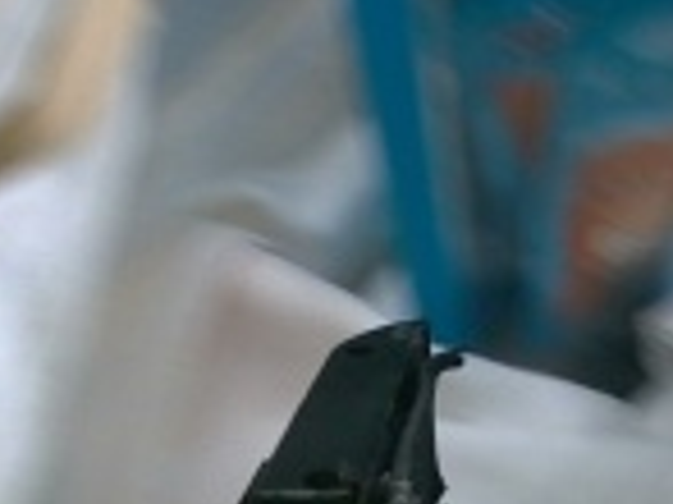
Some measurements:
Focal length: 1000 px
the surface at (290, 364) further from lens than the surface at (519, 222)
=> Yes.
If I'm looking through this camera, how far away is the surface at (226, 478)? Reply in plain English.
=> The depth of the surface at (226, 478) is 223 mm.
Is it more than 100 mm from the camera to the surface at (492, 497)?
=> Yes.
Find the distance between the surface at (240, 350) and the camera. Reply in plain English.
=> The surface at (240, 350) sits 238 mm from the camera.
